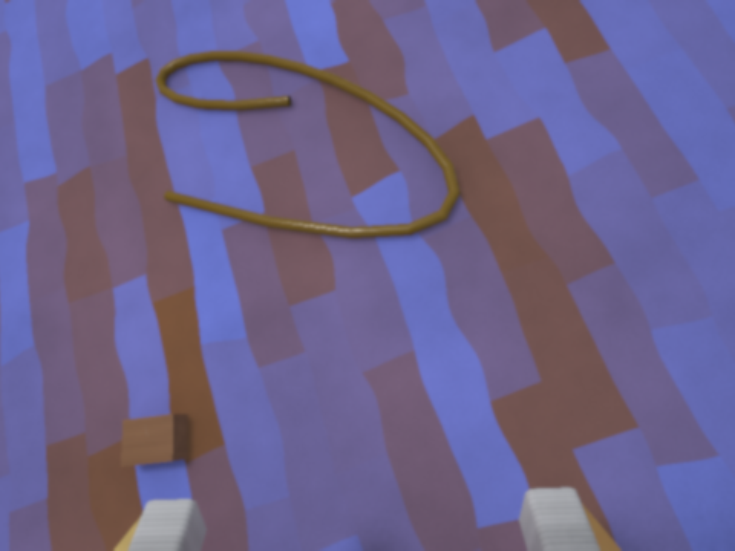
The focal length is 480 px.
The distance of the block at x=153, y=440 from the point at x=25, y=91 is about twenty-two centimetres.
The distance from the camera to the point at x=25, y=91 is twenty-seven centimetres.
Between the point at x=95, y=239 and the point at x=489, y=498, the distance is twenty centimetres.
From where the picture was taken, the point at x=277, y=94 is about twenty-three centimetres away.
Of the point at x=386, y=32 and the point at x=489, y=498, the camera is closer to the point at x=489, y=498.
From where the picture was taken, the block at x=153, y=440 is about eighteen centimetres away.
Looking at the point at x=170, y=441 and the point at x=95, y=239, the one further back is the point at x=95, y=239.
The distance from the point at x=170, y=441 to the point at x=709, y=436 is nineteen centimetres.
